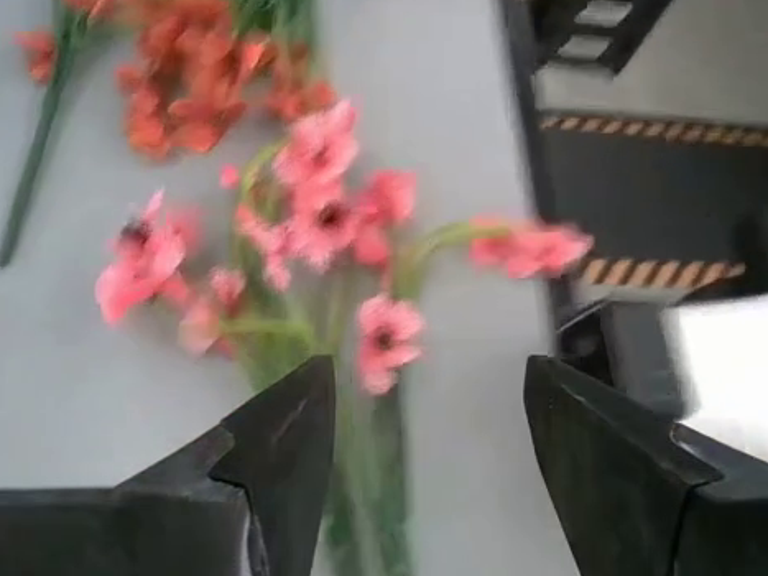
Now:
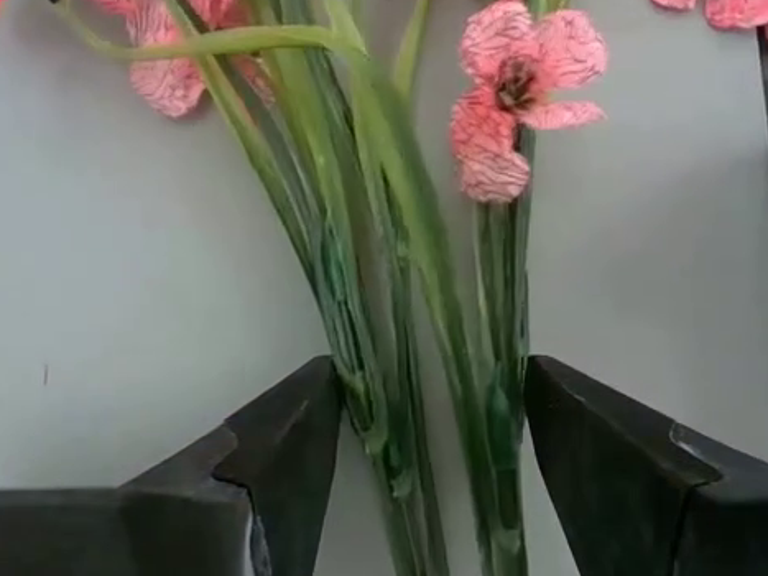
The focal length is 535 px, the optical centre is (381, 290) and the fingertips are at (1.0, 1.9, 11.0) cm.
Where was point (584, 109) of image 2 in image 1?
[415, 350]
